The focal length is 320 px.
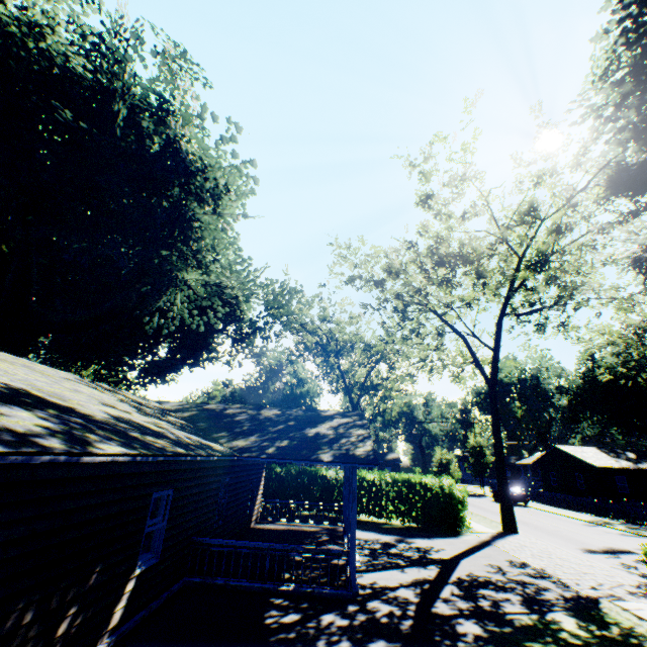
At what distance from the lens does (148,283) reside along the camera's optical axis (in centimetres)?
2222

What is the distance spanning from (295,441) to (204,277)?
1114 centimetres

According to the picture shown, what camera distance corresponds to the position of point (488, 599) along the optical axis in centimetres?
973

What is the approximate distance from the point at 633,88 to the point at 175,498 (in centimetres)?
2556

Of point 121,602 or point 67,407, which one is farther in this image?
point 121,602

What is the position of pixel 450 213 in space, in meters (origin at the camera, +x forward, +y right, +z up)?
(21.98, 8.62, 7.45)

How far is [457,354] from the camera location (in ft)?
84.5

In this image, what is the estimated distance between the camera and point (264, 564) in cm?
1127

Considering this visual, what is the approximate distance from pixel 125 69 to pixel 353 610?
26082mm

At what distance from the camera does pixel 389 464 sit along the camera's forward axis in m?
78.7

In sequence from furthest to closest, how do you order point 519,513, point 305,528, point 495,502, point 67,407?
point 495,502 → point 519,513 → point 305,528 → point 67,407

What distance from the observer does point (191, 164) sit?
16109mm

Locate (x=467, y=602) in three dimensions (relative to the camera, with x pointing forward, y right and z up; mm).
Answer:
(9500, 4230, -8179)

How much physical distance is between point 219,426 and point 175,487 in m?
4.13

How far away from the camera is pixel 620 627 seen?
27.9 ft

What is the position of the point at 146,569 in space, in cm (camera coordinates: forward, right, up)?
(752, -412, -572)

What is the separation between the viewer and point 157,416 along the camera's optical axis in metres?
10.6

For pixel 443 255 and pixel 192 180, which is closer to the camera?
pixel 192 180

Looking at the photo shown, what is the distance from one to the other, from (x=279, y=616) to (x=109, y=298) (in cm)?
2060

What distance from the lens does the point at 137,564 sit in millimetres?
7172

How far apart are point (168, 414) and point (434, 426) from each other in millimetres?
78333

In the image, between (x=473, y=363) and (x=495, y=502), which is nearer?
(x=473, y=363)

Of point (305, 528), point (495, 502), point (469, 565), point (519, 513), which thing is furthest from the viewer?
point (495, 502)
